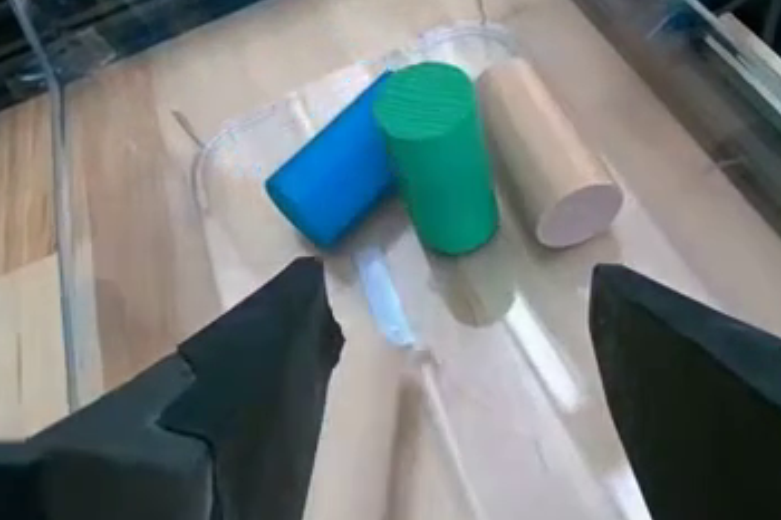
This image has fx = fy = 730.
The gripper's maximum opening is 2 inches. Is the tan cylinder at x=543, y=164 narrow enough to go between the fingers? Write 1 for yes and 0 for no.
Answer: 1
Which horizontal direction in the frame leads the blue cylinder at x=335, y=175 to the tan cylinder at x=543, y=164?
Answer: right
